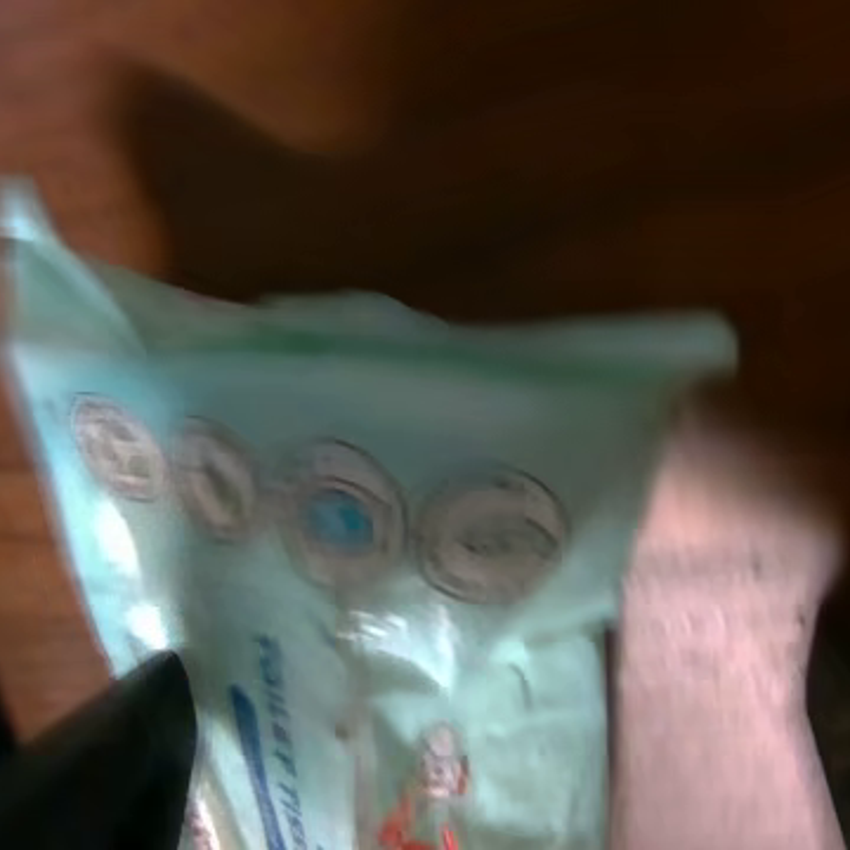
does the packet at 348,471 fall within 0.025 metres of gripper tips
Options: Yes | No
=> No
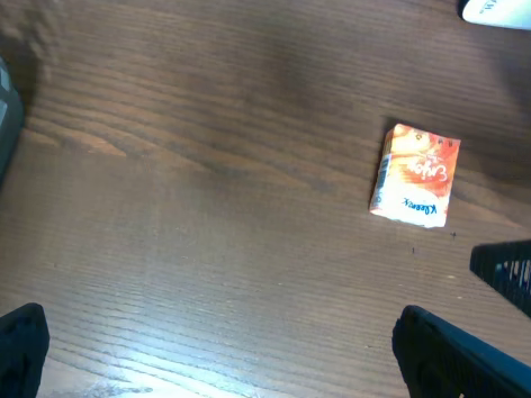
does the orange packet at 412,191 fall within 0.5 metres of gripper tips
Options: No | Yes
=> Yes
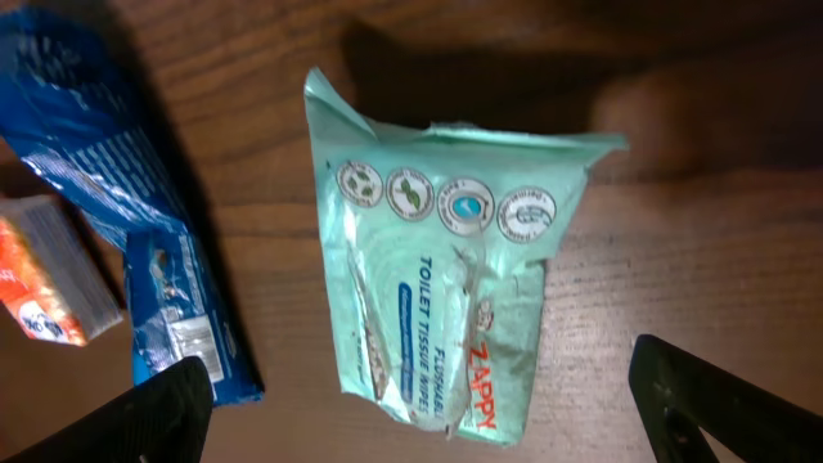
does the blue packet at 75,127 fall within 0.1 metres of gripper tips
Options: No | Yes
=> No
